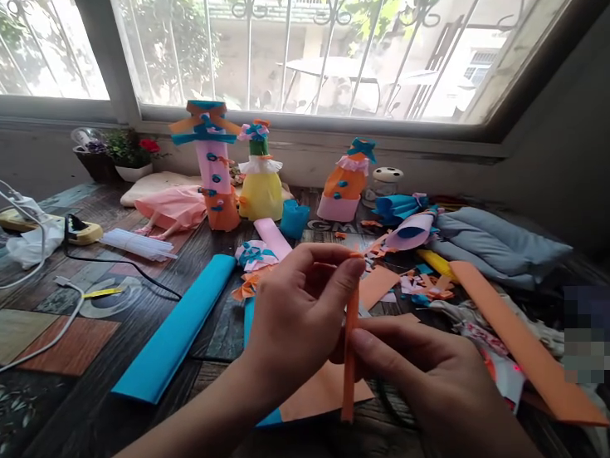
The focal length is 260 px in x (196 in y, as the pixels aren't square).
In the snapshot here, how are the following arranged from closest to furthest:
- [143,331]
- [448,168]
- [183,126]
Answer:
[143,331]
[183,126]
[448,168]

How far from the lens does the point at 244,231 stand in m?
0.536

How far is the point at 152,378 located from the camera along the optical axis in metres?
0.247

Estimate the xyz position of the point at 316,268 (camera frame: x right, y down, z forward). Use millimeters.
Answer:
(8, 39, 198)

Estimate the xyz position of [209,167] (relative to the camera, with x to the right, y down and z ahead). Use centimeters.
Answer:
(-16.1, -13.7, 41.4)

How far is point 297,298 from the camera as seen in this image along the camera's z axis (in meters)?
0.152

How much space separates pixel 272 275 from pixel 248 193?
0.415 m

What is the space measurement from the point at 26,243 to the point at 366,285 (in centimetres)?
57.5

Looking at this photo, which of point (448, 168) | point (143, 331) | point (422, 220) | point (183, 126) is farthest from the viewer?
point (448, 168)

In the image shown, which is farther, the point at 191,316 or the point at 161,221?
the point at 161,221

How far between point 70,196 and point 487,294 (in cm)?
88.9

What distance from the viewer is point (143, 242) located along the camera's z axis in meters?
0.420

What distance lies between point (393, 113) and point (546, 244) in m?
3.835

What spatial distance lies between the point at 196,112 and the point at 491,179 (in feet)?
2.536

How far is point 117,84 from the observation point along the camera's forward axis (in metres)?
0.570

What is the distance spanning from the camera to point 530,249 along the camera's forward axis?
0.497 m

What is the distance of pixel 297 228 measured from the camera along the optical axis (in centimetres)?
51.5

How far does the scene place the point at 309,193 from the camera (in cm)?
74.9

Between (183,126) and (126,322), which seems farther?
(183,126)

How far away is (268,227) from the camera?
1.721 feet

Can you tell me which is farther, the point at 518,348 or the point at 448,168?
the point at 448,168

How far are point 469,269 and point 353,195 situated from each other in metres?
0.267

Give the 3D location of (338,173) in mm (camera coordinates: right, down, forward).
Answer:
(63, -150, 539)
